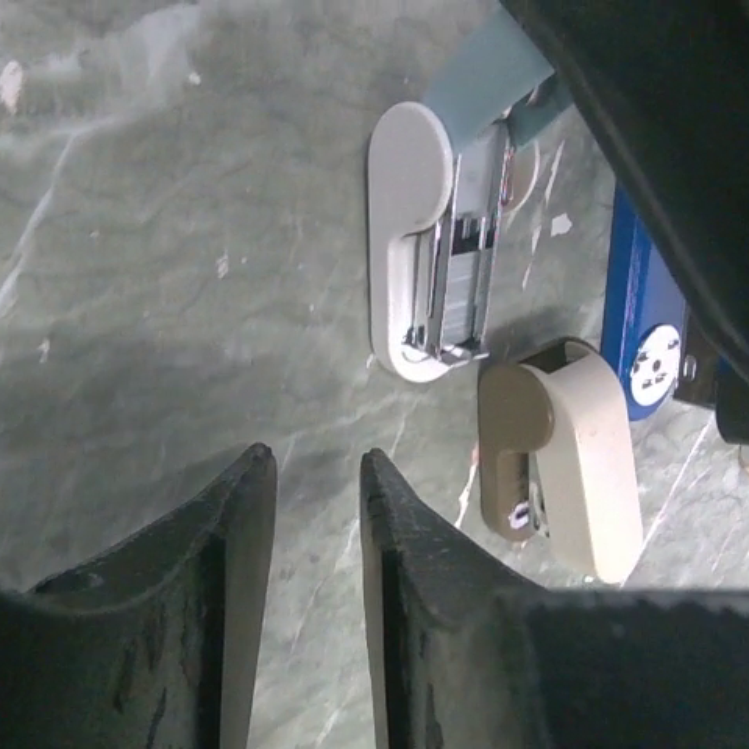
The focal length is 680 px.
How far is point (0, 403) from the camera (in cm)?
12.3
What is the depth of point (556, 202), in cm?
19.1
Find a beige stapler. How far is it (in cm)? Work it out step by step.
Pixel: (553, 417)
Edge pixels: (541, 352), (568, 566)
Size in pixels = √((568 - 541)² + (566 - 352)²) = 216 px
Real size ≈ 6.1 cm
Distance from the camera = focal length · real size / size in pixels = 680 · 6.1 / 216 = 19.2 cm
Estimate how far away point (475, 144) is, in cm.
14.2
